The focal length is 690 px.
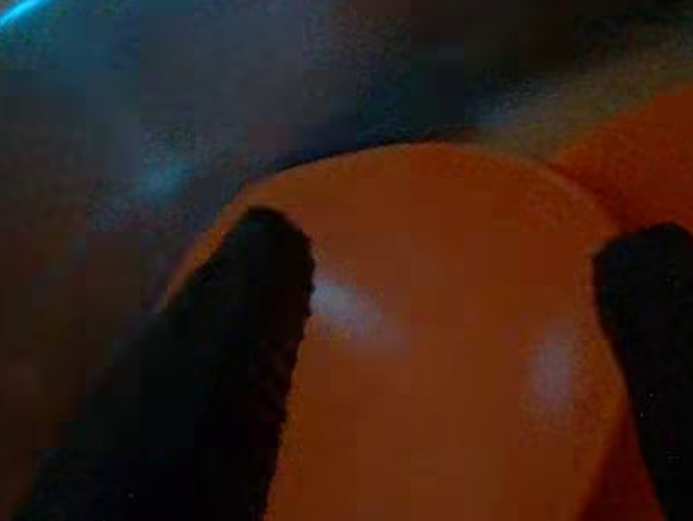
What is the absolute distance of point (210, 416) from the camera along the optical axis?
68 millimetres

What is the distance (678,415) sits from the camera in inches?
2.83

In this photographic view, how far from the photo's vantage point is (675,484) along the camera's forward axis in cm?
7.3

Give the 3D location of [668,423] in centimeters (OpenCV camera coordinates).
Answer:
(3.5, 1.8, 7.3)

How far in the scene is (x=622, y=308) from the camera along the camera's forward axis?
3.49 inches

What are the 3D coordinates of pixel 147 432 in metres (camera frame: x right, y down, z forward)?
(-0.018, 0.015, 0.066)

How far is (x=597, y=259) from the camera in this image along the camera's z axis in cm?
9.9

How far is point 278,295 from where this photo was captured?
0.295 feet

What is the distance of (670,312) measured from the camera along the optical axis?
0.080m

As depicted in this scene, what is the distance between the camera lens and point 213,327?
77 millimetres

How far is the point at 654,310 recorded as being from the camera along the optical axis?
0.269ft

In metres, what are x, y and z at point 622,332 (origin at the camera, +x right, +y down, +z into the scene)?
(0.036, 0.009, 0.088)
